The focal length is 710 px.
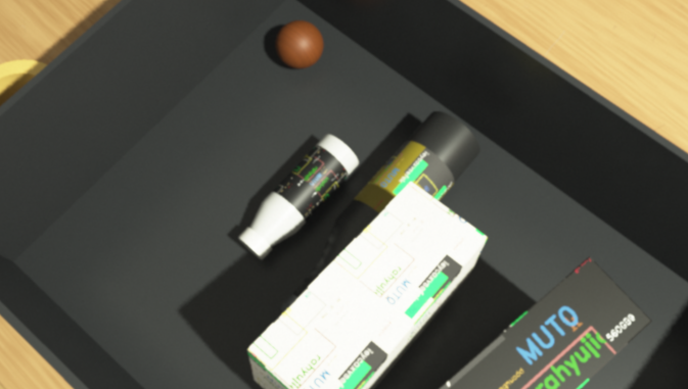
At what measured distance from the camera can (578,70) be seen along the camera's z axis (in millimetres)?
723

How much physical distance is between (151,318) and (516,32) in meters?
0.47

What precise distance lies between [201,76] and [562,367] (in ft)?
1.51

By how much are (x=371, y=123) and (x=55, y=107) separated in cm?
29.2

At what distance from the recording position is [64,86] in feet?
1.89

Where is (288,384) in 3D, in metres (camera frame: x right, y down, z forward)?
(-0.036, 0.126, 0.473)

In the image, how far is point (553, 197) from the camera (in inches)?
26.53

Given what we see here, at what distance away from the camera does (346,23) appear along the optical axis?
0.72m

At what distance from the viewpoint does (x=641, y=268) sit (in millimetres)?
646

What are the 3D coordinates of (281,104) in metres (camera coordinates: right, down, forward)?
(-0.063, -0.092, 0.721)

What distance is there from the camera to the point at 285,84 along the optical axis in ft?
2.39

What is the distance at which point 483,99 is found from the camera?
2.114ft

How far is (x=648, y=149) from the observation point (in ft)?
1.72

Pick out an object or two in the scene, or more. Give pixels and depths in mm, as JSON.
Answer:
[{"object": "box", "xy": [365, 309], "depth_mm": 501}, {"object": "bottle", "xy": [300, 195], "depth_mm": 642}, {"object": "ball", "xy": [299, 44], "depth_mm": 693}]

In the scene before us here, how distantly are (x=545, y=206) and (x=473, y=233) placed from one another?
0.17 metres
